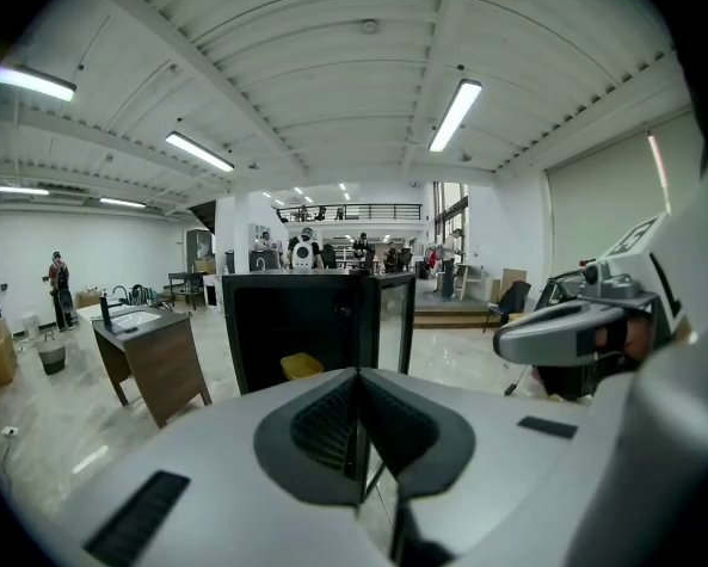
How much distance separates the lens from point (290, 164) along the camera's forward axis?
8.690ft

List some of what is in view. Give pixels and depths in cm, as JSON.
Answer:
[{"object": "yellow container", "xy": [301, 367], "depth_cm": 63.4}]

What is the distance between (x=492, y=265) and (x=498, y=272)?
0.23 meters

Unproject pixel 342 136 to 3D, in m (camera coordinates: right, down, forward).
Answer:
(-0.165, -2.186, 2.230)

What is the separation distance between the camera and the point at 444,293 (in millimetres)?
3910

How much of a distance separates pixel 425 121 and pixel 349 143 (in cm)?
117.7

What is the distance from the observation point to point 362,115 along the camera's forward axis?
1.77 meters

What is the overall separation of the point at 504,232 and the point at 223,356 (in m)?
4.89

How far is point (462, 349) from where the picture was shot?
202.8 centimetres

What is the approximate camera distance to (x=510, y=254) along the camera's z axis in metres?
2.70

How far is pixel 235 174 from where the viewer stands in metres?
3.02

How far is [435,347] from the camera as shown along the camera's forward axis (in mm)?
2131

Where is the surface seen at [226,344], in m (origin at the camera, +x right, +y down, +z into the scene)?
(-1.707, 0.824, 2.040)

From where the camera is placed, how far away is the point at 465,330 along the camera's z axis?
2.61 meters

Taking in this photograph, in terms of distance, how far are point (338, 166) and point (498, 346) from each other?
153.11 inches

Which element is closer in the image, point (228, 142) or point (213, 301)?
point (228, 142)

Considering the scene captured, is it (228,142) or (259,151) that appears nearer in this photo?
(228,142)

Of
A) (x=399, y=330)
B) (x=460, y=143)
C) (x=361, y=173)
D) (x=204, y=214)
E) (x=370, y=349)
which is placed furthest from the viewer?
(x=204, y=214)
